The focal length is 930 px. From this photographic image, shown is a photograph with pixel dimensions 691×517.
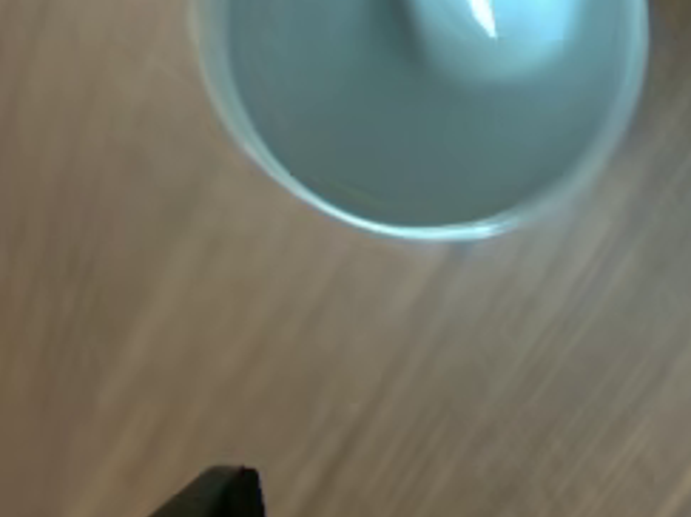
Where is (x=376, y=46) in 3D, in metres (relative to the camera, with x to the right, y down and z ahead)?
(0.008, -0.052, 0.225)

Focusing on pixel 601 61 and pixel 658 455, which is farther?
pixel 658 455

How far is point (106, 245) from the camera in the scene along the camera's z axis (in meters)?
0.286

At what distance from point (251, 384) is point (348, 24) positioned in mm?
122

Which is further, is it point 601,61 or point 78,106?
point 78,106

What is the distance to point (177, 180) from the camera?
27.1cm

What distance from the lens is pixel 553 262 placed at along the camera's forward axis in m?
0.248

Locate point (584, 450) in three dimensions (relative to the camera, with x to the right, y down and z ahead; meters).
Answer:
(0.070, 0.056, 0.268)

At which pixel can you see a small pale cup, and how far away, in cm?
(422, 9), 22.6 cm

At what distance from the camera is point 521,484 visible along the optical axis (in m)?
0.279

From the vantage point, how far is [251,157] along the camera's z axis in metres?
0.262

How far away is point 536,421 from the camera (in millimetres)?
269

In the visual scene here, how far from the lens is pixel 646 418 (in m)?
0.258

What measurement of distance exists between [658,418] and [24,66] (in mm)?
206

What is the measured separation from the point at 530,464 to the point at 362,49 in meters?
0.134

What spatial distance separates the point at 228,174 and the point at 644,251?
0.384 feet

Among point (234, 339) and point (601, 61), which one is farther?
point (234, 339)

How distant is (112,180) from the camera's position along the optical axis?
0.277m
